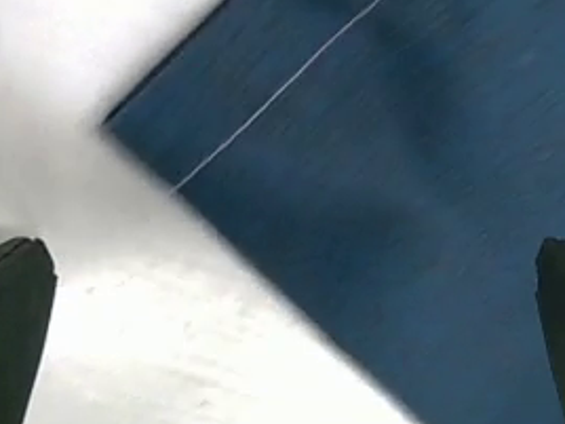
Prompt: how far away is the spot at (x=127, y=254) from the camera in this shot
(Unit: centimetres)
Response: The spot at (x=127, y=254) sits about 16.1 centimetres away.

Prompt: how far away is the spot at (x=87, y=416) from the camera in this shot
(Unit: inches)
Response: That's 6.8 inches.

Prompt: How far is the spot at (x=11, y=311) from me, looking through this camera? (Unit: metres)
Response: Somewhere near 0.134 metres.

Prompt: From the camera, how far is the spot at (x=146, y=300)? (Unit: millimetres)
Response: It's 166 millimetres away.

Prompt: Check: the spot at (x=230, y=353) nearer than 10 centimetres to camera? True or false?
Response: False

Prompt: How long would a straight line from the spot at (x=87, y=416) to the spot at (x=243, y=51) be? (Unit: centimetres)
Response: 8.1 centimetres or so.

